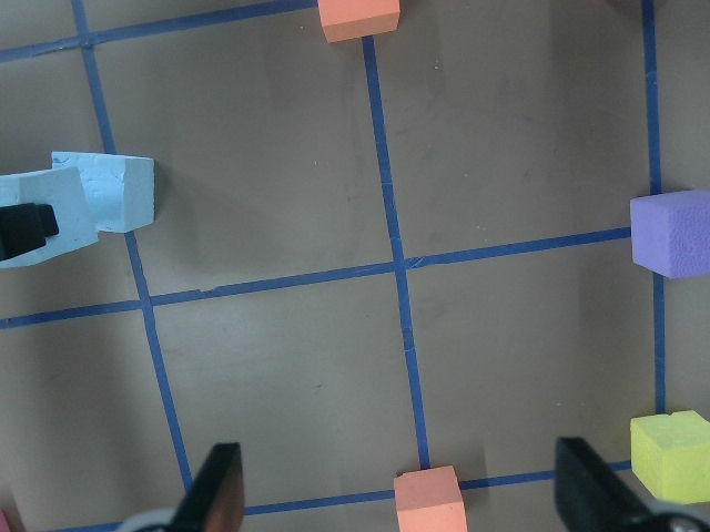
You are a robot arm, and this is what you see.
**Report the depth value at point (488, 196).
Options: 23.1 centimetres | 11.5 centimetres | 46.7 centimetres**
46.7 centimetres

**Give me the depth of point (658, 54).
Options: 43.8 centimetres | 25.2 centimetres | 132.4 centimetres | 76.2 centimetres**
43.8 centimetres

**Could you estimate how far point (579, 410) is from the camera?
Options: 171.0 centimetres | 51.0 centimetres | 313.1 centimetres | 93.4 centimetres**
51.0 centimetres

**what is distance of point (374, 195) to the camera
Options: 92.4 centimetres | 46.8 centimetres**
46.8 centimetres

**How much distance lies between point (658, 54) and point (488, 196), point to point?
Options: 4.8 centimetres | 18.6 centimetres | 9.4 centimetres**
18.6 centimetres

